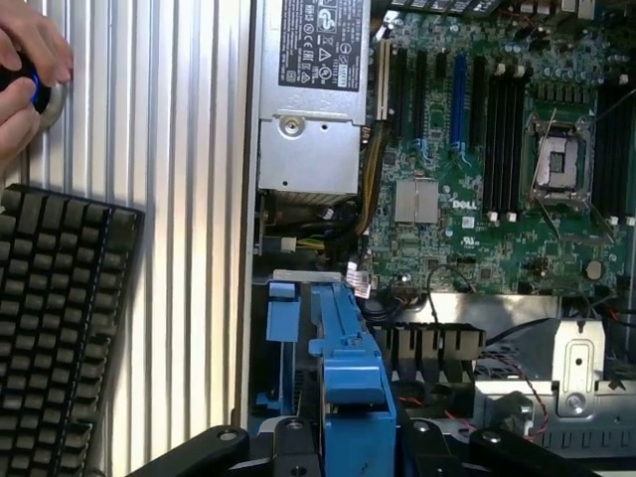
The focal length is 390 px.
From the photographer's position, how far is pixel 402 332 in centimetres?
32.3

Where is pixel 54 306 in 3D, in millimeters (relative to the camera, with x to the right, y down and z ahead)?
(-240, 58, 353)

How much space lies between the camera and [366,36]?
0.789 feet

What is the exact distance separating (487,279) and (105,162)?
40.5 centimetres

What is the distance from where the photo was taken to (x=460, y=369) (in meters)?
0.327

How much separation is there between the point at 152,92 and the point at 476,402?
1.366 feet

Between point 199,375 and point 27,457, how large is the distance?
0.539 feet

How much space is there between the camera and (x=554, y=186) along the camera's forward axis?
0.404 meters

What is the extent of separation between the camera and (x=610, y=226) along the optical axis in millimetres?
406

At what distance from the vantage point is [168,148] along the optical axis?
392 millimetres

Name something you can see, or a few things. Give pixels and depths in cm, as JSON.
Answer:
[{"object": "keyboard", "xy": [60, 328], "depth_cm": 35.6}]

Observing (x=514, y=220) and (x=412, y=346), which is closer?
(x=412, y=346)

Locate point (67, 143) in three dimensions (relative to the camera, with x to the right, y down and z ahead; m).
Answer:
(-0.247, -0.098, 0.381)

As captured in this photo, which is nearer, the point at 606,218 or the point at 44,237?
the point at 44,237

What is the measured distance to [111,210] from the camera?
361mm

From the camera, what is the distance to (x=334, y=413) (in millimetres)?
99

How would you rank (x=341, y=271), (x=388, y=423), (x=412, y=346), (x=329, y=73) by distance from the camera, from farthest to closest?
(x=341, y=271), (x=412, y=346), (x=329, y=73), (x=388, y=423)

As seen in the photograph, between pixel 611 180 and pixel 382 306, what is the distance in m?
0.278
